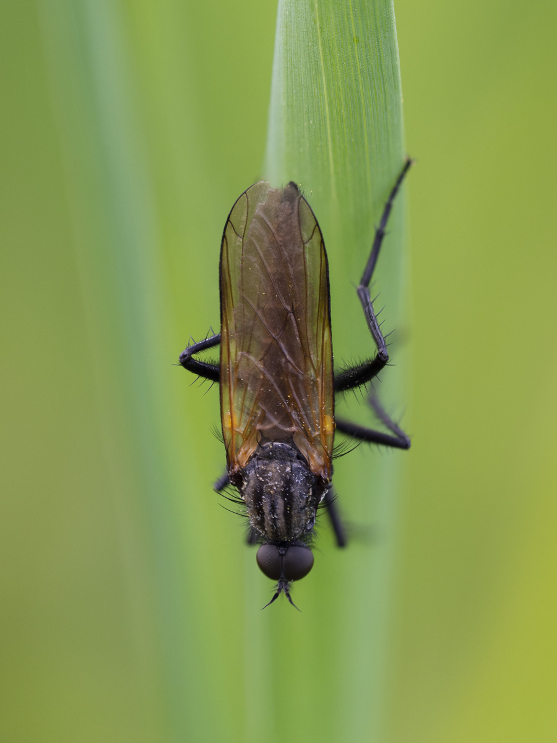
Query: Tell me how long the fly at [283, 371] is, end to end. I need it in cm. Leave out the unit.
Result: 1.4
